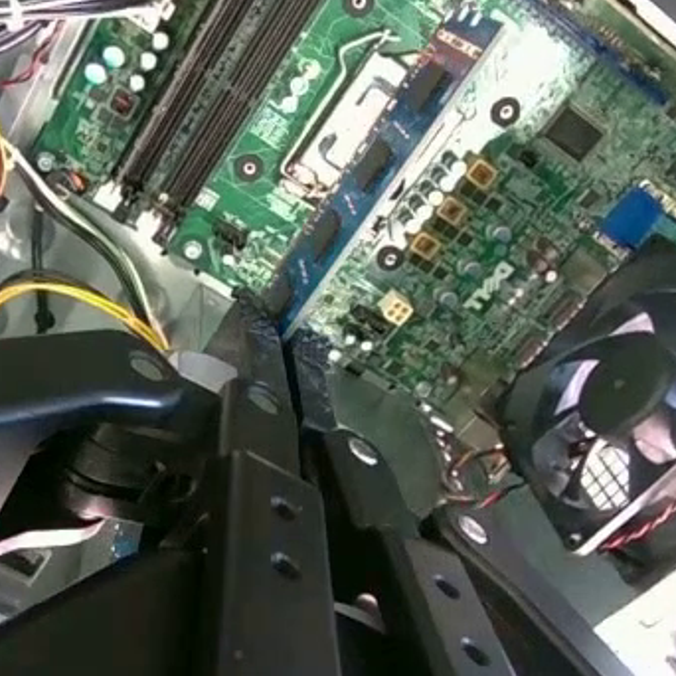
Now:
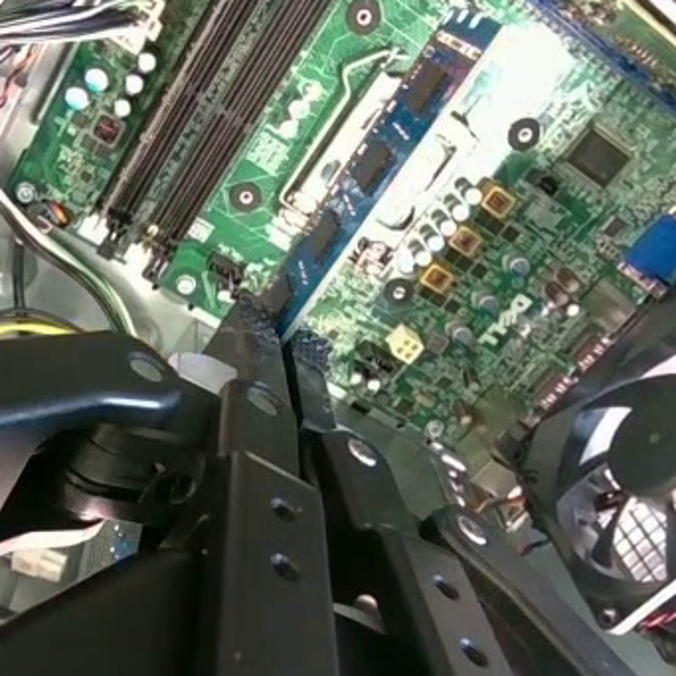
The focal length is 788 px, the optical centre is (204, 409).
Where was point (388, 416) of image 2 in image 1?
[380, 377]
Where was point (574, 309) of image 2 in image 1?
[552, 276]
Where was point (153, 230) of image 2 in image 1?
[163, 197]
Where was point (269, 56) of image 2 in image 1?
[272, 36]
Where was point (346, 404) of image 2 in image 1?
[341, 367]
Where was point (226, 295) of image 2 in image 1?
[230, 260]
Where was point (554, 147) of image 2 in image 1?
[533, 123]
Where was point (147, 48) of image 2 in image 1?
[160, 27]
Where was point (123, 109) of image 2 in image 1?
[137, 84]
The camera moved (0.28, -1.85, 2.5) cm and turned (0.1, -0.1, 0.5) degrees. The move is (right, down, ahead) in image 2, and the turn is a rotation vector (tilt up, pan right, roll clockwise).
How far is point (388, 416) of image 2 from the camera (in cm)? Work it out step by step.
In image 1: (380, 377)
Lens distortion: small
Corrected for the turn = (380, 377) rotated by (-0.1, 0.1, -0.5) degrees = (381, 377)
Shift in y = 377 - 416 = -39 px
Pixels from centre = 377 - 409 = -32 px
Depth = (focal length * move down - pixels from centre * move ahead) / shift = (788 * (-1.85) - (-32) * 2.5) / (-39) = (-1457.8 - (-80)) / (-39) = -1377.8 / (-39) = 35.3 cm
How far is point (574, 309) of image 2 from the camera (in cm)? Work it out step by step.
In image 1: (552, 276)
Lens distortion: small
Corrected for the turn = (552, 276) rotated by (-0.1, 0.1, -0.5) degrees = (552, 274)
Shift in y = 274 - 309 = -35 px
Pixels from centre = 274 - 409 = -135 px
Depth = (focal length * move down - pixels from centre * move ahead) / shift = (788 * (-1.85) - (-135) * 2.5) / (-35) = (-1457.8 - (-337.5)) / (-35) = -1120.3 / (-35) = 32.0 cm
